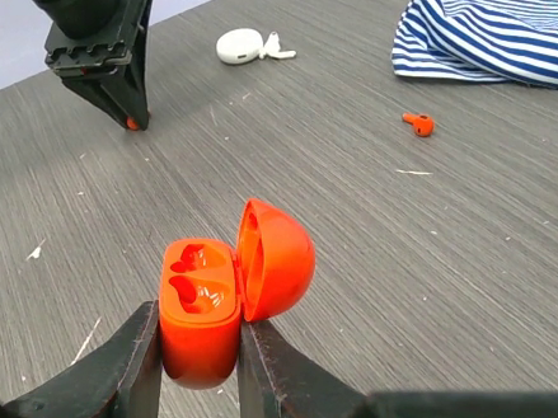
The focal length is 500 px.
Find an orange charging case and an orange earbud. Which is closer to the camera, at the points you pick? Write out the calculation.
Orange charging case: pixel (215, 286), depth: about 12.8 cm
Orange earbud: pixel (421, 122), depth: about 38.1 cm
Compare the depths: 12.8 < 38.1
Closer to the camera: orange charging case
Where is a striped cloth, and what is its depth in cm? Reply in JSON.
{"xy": [525, 19], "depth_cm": 41.1}
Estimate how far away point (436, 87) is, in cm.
42.3
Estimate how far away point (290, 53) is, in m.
0.506
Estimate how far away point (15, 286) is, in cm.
37.0
